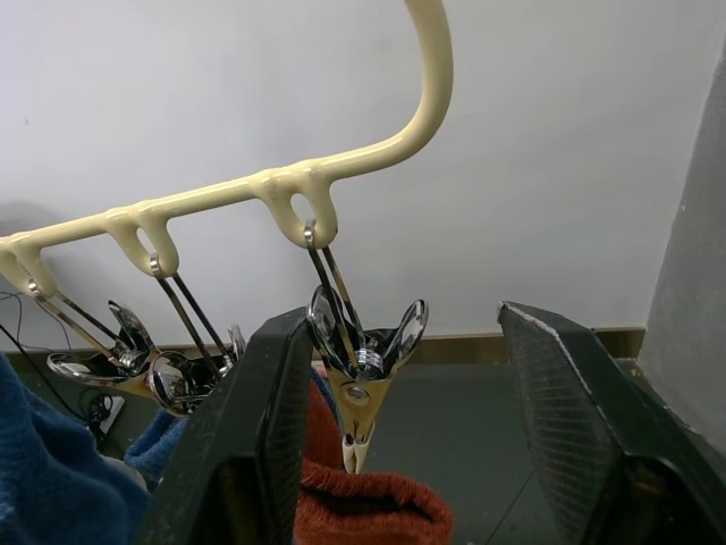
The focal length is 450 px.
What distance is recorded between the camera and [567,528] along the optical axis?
71 mm

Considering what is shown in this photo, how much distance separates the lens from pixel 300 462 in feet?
0.28

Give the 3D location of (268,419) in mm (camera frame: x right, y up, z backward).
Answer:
(-15, -22, -66)

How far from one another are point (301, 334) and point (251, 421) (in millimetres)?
26

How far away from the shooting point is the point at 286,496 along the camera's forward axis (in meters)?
0.07

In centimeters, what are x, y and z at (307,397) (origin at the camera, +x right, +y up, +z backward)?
(-1.2, -2.6, -9.1)

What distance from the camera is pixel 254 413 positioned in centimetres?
6.6

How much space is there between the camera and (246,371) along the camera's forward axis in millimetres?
74

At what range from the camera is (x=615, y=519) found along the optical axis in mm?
64

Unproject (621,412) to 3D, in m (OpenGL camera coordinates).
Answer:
(0.037, -0.021, -0.064)

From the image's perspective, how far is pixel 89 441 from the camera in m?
0.23

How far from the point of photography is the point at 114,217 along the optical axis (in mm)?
179

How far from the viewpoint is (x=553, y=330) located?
0.08 metres

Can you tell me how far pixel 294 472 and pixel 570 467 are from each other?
0.05m

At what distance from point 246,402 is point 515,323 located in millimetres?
60
